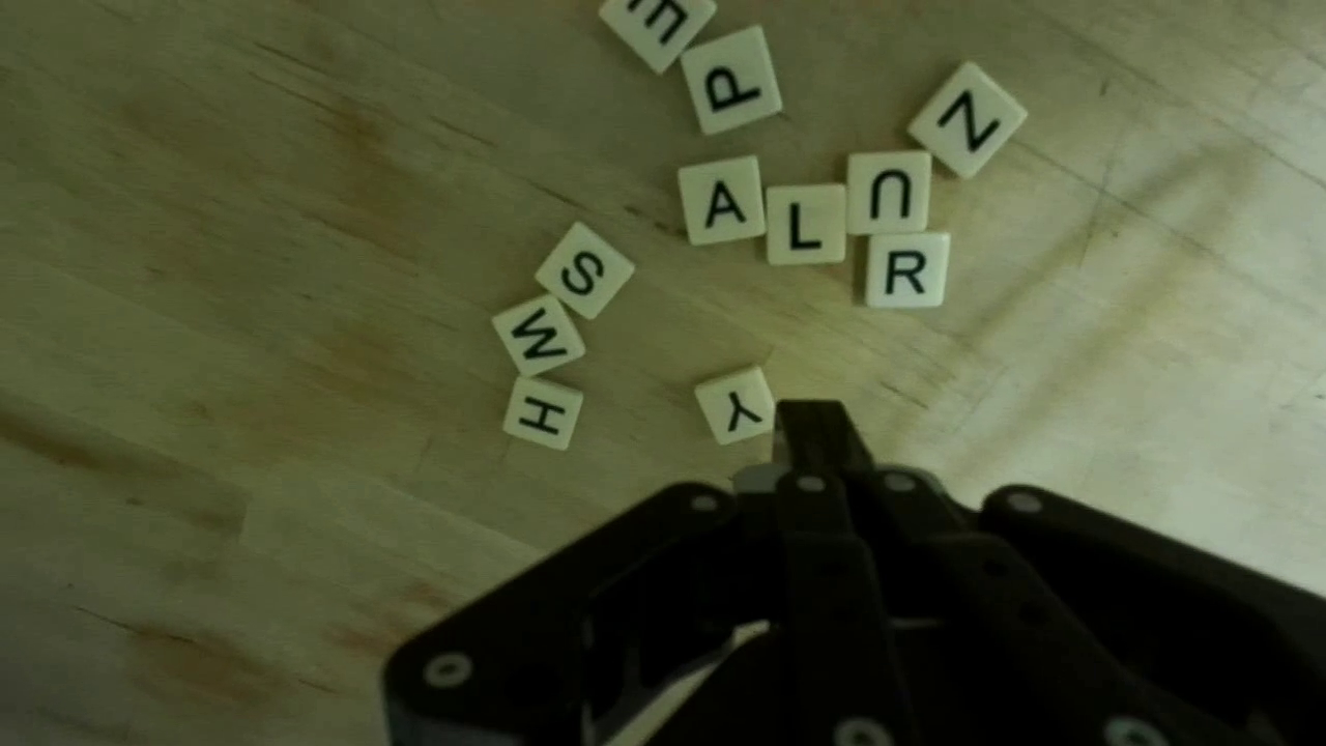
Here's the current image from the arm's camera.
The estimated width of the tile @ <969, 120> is 0.8 inches.
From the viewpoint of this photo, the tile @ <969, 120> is 6.6 inches away.
